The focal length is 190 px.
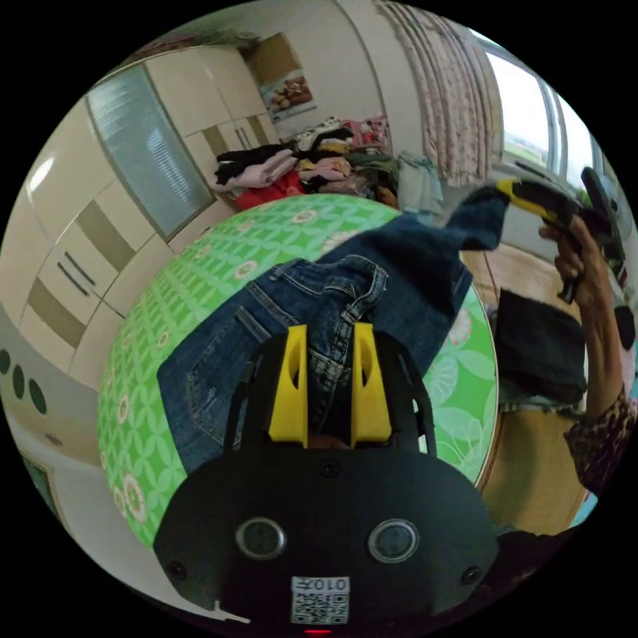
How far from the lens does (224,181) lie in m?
1.151

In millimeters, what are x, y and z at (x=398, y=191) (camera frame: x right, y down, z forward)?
(761, -1336, 1483)

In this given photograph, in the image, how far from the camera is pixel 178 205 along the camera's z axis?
1.035 meters

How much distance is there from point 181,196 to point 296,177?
3.660 ft

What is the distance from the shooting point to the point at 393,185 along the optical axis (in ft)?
4.923

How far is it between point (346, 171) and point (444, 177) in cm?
100.8

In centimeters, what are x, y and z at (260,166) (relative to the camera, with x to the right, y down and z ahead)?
(-48.7, -125.8, 110.4)

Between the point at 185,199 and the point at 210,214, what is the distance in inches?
10.87

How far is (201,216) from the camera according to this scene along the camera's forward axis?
124.4cm

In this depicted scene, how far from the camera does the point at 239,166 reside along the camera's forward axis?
109.4 cm

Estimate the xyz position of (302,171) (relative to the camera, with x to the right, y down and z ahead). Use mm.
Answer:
(-207, -1614, 1545)

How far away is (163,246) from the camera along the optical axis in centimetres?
104.0

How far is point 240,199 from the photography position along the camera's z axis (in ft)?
4.173

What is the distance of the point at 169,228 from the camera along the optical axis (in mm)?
1045

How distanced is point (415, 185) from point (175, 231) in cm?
218.4

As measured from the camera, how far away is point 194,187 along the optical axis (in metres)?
1.090
